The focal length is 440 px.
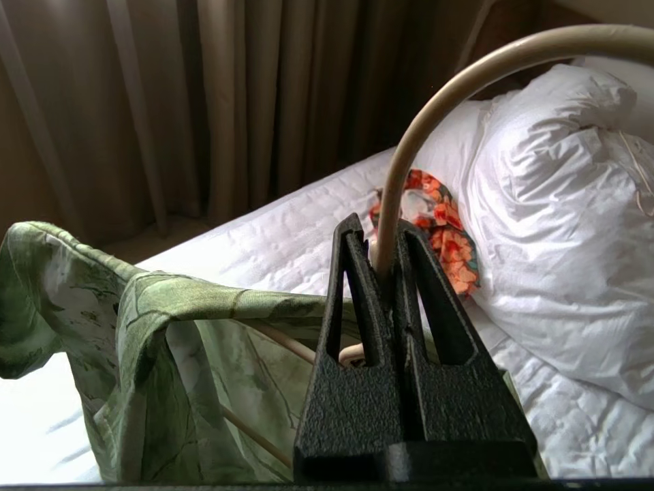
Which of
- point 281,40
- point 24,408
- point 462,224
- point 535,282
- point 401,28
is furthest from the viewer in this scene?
point 401,28

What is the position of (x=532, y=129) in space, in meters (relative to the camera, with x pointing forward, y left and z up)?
(0.999, -0.481, 0.271)

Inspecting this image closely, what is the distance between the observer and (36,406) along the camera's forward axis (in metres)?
0.809

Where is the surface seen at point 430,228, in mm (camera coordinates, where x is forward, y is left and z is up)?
(1089, -261, 44)

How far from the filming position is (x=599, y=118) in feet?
3.300

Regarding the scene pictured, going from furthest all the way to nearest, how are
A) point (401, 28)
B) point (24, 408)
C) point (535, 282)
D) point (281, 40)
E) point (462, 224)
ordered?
1. point (401, 28)
2. point (281, 40)
3. point (462, 224)
4. point (535, 282)
5. point (24, 408)

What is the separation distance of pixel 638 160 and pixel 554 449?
675 mm

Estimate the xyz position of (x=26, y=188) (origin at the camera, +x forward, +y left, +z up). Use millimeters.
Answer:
(1705, 1145, 217)

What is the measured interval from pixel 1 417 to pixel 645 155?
1452 mm

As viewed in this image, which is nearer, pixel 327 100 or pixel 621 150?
pixel 621 150

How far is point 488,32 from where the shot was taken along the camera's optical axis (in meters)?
1.458

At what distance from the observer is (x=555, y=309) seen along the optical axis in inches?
37.07

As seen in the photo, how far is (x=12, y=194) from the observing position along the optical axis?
1682 mm

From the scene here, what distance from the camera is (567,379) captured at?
96.8cm

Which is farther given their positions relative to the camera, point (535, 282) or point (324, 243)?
point (324, 243)

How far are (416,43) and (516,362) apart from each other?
5.151 feet

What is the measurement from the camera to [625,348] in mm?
886

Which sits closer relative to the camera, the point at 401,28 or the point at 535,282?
the point at 535,282

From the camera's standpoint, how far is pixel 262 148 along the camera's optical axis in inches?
75.01

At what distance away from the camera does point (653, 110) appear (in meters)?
1.151

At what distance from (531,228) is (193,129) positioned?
146.0 centimetres

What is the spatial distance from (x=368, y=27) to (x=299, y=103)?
1.506ft

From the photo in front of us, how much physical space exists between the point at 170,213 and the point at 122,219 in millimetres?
208
